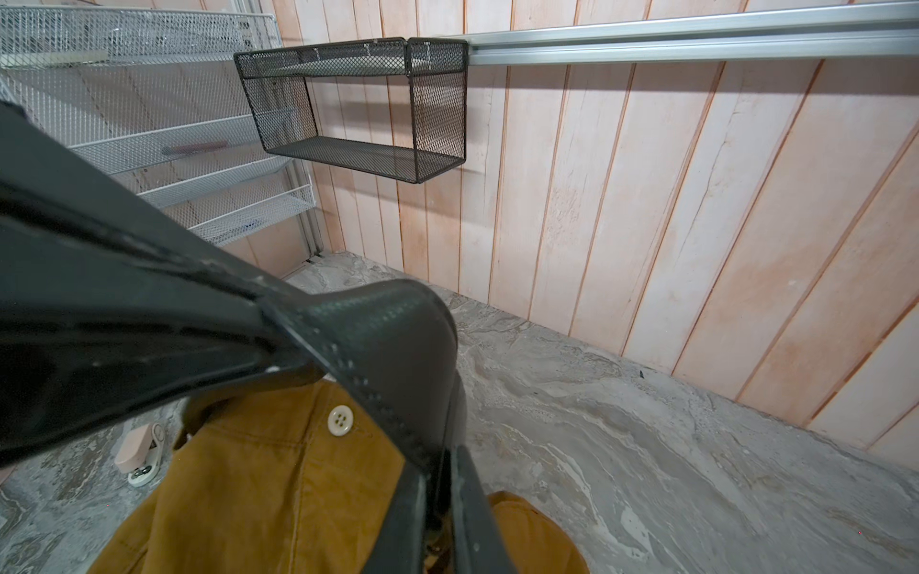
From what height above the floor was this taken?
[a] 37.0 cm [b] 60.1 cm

a

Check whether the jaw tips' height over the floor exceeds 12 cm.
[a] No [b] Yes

b

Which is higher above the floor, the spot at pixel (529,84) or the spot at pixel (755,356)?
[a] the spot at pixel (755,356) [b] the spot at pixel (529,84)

b

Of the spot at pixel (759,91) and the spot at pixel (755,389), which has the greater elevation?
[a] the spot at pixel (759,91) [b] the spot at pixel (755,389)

a

